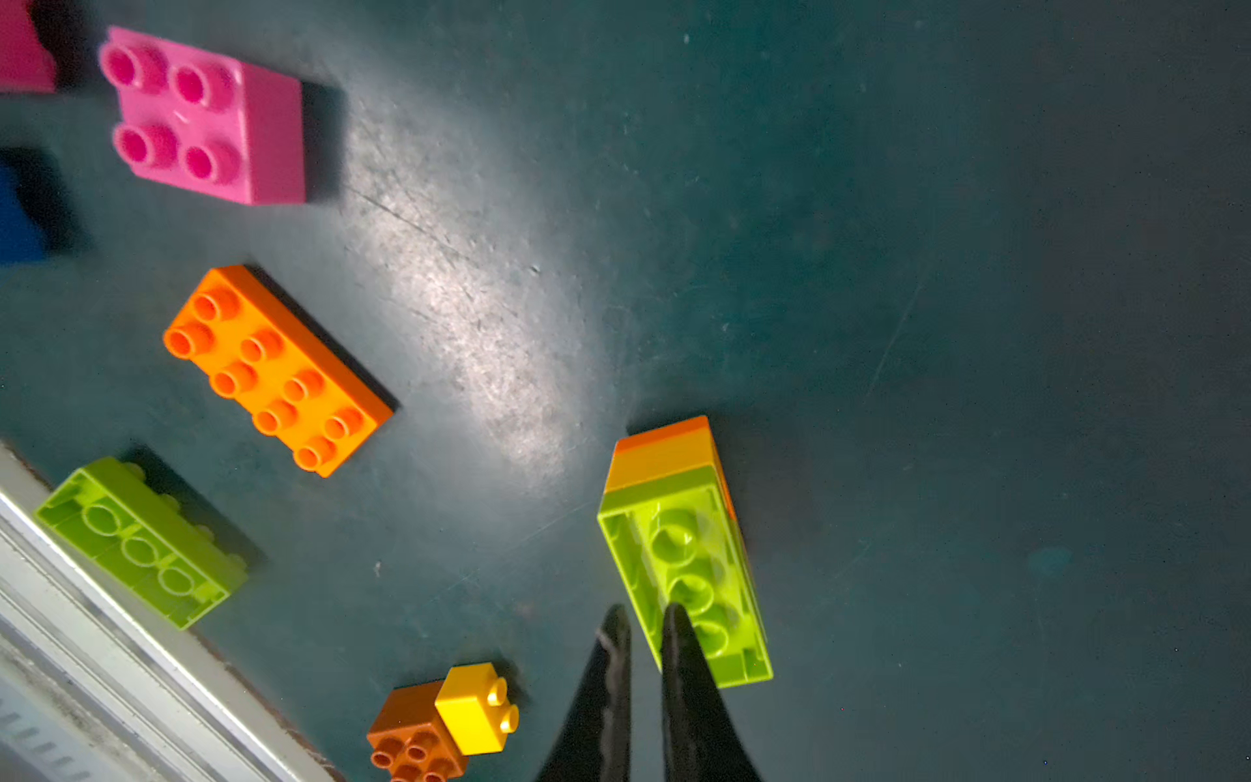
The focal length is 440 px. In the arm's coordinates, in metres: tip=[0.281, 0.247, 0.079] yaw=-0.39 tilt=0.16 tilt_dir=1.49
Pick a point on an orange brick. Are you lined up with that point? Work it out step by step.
Orange brick: pixel (659, 455)
Going straight down, the gripper lands at: (645, 548)
Error right in the image ≈ 0.003 m
Error up in the image ≈ 0.016 m
Image right, in the arm's axes = (cos(yaw), sin(yaw)) = (cos(-0.39), sin(-0.39)) = (0.925, -0.380)
Image up, in the arm's axes = (-sin(yaw), cos(yaw)) = (0.380, 0.925)
Move = error right × image right + error up × image up = 0.003 × (0.925, -0.380) + 0.016 × (0.380, 0.925) = (0.009, 0.014) m
New position = tip + move = (0.281, 0.247) + (0.009, 0.014) = (0.290, 0.261) m
Distance to move = √(0.009² + 0.014²) = 0.017 m
Lined up (within 0.02 m)? 0.017 < 0.02, so yes
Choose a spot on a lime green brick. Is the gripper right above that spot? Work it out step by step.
Lime green brick: pixel (683, 569)
Going straight down, the gripper lands at: (645, 548)
Error right in the image ≈ 0.010 m
Error up in the image ≈ -0.004 m
Image right, in the arm's axes = (cos(yaw), sin(yaw)) = (cos(-0.39), sin(-0.39)) = (0.925, -0.380)
Image up, in the arm's axes = (-sin(yaw), cos(yaw)) = (0.380, 0.925)
Move = error right × image right + error up × image up = 0.010 × (0.925, -0.380) + (-0.004) × (0.380, 0.925) = (0.008, -0.007) m
New position = tip + move = (0.281, 0.247) + (0.008, -0.007) = (0.289, 0.240) m
Distance to move = √(0.008² + (-0.007)²) = 0.011 m
Lined up (within 0.02 m)? 0.011 < 0.02, so yes
